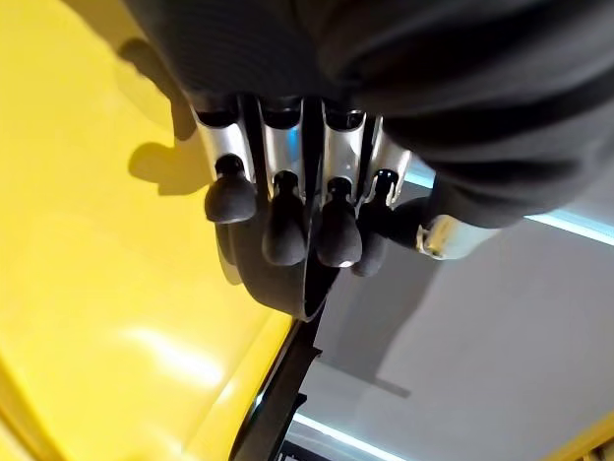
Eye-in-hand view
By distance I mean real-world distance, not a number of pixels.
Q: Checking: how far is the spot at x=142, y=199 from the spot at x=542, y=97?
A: Measured in 3D, the distance from the spot at x=142, y=199 to the spot at x=542, y=97 is 12 cm.
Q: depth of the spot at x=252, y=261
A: From the viewpoint of this photo, the spot at x=252, y=261 is 15 cm away.
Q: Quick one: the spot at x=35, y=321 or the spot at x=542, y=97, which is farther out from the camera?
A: Of the spot at x=542, y=97 and the spot at x=35, y=321, the more remote from the camera is the spot at x=35, y=321.
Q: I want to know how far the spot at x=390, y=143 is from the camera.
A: The spot at x=390, y=143 lies at roughly 10 cm from the camera.
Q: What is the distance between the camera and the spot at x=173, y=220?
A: The depth of the spot at x=173, y=220 is 13 cm.
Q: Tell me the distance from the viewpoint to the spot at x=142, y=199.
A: The spot at x=142, y=199 has a depth from the camera of 12 cm.
